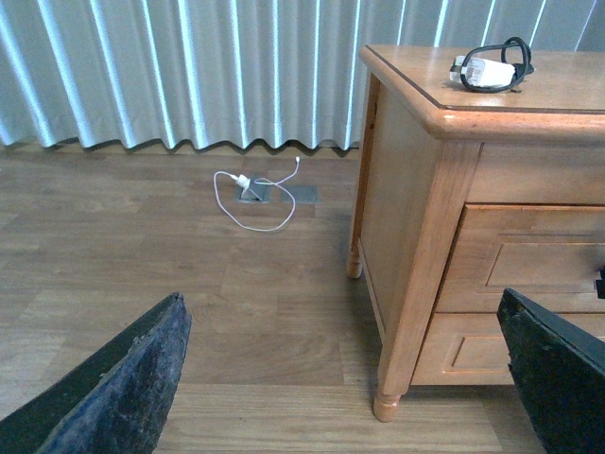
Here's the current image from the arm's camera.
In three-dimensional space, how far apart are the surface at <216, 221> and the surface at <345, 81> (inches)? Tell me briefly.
I'd say 30.4 inches.

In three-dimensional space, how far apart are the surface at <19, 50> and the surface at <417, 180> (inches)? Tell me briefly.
I'd say 61.8 inches.

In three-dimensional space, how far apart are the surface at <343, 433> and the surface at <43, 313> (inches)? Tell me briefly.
I'd say 27.2 inches.

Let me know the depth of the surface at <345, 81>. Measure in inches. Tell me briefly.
It's 58.0 inches away.

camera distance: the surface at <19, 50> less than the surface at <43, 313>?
No.

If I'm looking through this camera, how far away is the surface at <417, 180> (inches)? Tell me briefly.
Depth: 16.7 inches.

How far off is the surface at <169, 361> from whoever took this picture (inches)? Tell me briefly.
I'd estimate 3.6 inches.

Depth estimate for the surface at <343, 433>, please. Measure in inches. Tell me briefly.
Estimated at 24.0 inches.

